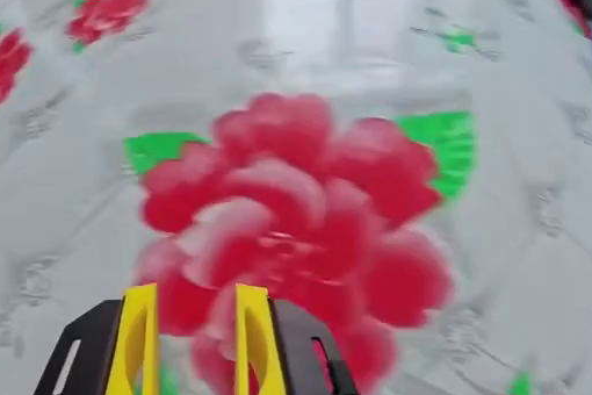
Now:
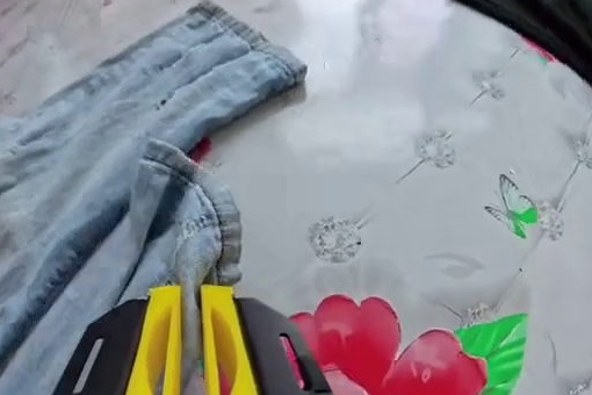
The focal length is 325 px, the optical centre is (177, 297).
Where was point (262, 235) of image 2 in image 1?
[192, 60]
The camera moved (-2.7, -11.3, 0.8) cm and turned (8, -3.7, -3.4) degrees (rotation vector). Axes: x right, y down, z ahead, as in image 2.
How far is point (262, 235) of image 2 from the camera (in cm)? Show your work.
Same point in image 1: (192, 60)
Lens distortion: too large to triangulate
Depth ≈ 24.3 cm
